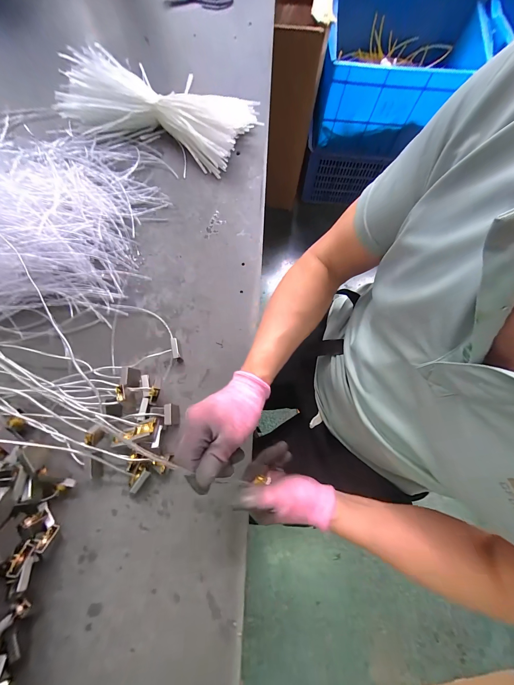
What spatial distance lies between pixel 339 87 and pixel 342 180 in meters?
0.42

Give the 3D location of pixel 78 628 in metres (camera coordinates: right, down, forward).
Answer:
(-0.256, 0.410, 0.377)

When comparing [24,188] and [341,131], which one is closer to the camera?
[24,188]

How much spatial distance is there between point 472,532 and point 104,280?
0.67 metres

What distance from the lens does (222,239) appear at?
552mm

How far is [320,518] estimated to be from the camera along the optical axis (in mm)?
311

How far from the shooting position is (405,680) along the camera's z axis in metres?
0.92

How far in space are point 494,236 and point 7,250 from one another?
0.64 m

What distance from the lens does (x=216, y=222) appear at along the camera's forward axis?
558 millimetres

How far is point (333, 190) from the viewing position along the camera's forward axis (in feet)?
4.58

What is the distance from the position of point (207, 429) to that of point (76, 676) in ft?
1.40

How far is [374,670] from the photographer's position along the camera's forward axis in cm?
92.7

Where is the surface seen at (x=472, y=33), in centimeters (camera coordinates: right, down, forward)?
(84.7, -121.4, 103.4)

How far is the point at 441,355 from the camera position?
0.21 metres

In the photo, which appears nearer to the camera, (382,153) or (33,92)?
(33,92)

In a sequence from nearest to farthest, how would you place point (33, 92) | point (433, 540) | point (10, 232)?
point (433, 540)
point (10, 232)
point (33, 92)

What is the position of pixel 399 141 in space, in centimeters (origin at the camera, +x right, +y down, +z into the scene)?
(60.8, -85.8, 112.5)

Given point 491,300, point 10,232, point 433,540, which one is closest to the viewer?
point 491,300

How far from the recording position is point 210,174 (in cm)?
58.7

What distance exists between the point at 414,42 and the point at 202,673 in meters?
1.95

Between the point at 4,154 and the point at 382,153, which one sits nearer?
the point at 4,154

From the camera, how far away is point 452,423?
0.22 metres

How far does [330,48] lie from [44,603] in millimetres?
1491
